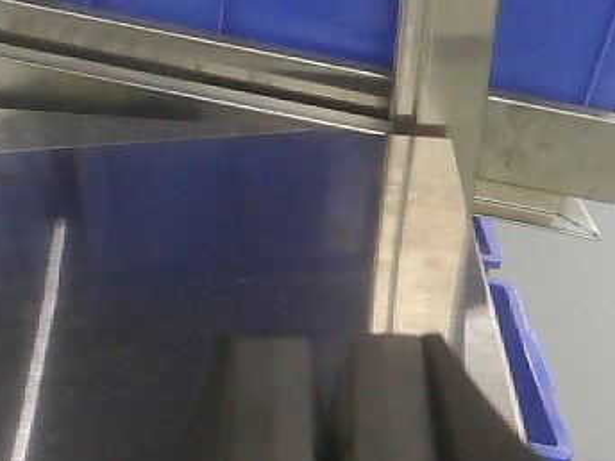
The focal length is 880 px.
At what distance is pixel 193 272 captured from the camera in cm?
42.1

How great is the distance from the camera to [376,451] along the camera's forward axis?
0.312 ft

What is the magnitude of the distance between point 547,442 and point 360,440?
0.848m

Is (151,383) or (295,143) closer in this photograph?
(151,383)

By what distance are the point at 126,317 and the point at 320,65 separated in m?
0.297

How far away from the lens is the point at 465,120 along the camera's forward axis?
0.584 metres

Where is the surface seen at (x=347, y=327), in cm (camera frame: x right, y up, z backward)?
(1.7, -4.2, -38.6)

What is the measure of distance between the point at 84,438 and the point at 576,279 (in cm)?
169.1

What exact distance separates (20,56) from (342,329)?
36.0 centimetres

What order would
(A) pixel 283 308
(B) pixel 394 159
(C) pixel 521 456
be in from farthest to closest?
(B) pixel 394 159
(A) pixel 283 308
(C) pixel 521 456

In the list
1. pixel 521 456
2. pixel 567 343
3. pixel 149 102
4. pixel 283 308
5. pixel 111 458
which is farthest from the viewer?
pixel 567 343

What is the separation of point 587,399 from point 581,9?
1048 millimetres

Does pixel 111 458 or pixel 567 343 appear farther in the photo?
pixel 567 343

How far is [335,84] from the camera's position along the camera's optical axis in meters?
0.628

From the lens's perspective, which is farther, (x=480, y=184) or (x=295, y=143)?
(x=480, y=184)

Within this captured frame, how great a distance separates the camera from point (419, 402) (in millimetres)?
102

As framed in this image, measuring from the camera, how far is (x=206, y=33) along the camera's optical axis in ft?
2.105

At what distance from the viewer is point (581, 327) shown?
1.715 metres

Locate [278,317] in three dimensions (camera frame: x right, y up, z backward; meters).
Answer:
(-0.013, -0.037, -0.389)

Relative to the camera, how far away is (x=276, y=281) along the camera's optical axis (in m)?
0.417

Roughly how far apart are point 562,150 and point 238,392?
22.41 inches

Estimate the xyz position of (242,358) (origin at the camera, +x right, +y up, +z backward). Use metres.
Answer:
(-0.008, -0.015, -0.107)

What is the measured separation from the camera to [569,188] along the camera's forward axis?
644 mm
